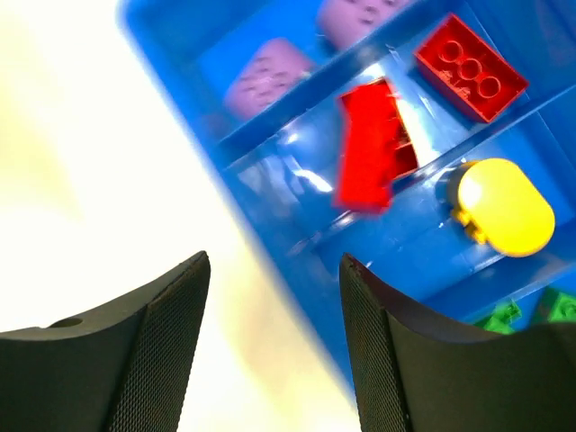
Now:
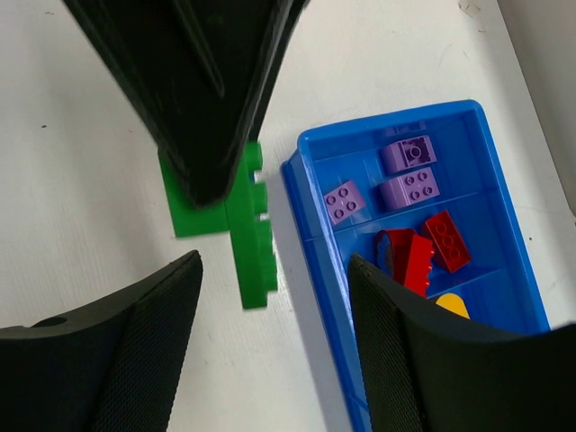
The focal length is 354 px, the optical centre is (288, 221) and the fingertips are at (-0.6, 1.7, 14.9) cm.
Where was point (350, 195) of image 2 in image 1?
[278, 61]
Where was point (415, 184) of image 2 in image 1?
out of view
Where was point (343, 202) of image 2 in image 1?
[266, 78]
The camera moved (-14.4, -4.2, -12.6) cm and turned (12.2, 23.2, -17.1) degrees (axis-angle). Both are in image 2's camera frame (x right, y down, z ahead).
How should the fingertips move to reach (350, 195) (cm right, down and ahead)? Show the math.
Same point in image 1: (278, 61)
Lens distortion: small
Corrected for the turn = (278, 61) rotated by (-12.2, -23.2, 17.1) degrees = (171, 120)
Shift in x = 171 − 350 = -179 px
Pixels from centre = 171 − 288 = -117 px
Depth = (focal length × move right − pixels from centre × move ahead) / shift = (354 × (-14.4) − (-117) × (-12.6)) / (-179) = (-5097.6 − 1474.2) / (-179) = -6571.8 / (-179) = 36.7 cm
Right of the camera = (x − centre x) × depth / focal length = (350 − 288) × 36.7 / 354 = 6.4 cm
Down from the camera = (y − centre y) × depth / focal length = (195 − 221) × 36.7 / 354 = -2.7 cm
From the fingertips = (right, down, depth) − fingertips = (6.4, -2.7, 36.7) − (-0.6, 1.7, 14.9) = (7.0, -4.4, 21.8) cm
Is that point where the fingertips would close? no
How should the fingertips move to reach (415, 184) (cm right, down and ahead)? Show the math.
Same point in image 1: out of view, so can't triangulate
Depth ≈ 36.6 cm
Right of the camera = (x − centre x) × depth / focal length = (415 − 288) × 36.6 / 354 = 13.1 cm
Down from the camera = (y − centre y) × depth / focal length = (184 − 221) × 36.6 / 354 = -3.8 cm
From the fingertips = (right, down, depth) − fingertips = (13.1, -3.8, 36.6) − (-0.6, 1.7, 14.9) = (13.7, -5.5, 21.7) cm
Is that point where the fingertips would close? no
